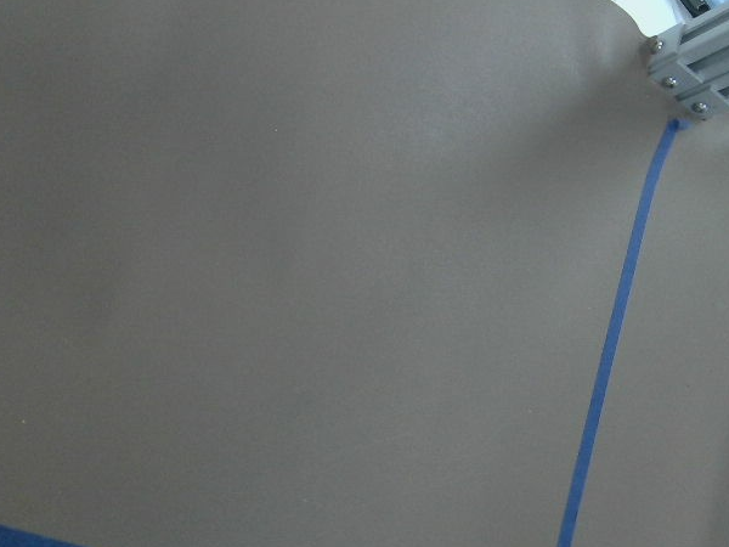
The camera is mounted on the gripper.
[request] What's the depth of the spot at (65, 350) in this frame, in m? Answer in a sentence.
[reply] The spot at (65, 350) appears at a camera distance of 0.232 m.
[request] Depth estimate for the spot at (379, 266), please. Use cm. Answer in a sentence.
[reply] The spot at (379, 266) sits 29.2 cm from the camera.
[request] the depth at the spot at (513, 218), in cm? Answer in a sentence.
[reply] The z-distance from the camera to the spot at (513, 218) is 32.9 cm.
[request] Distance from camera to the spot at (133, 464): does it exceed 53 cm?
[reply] no
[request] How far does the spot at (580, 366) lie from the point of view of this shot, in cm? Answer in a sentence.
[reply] Measured from the camera, the spot at (580, 366) is 33.7 cm away.
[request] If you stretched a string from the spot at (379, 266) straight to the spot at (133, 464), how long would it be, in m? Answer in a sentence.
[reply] Taking depth into account, the spot at (379, 266) and the spot at (133, 464) are 0.145 m apart.
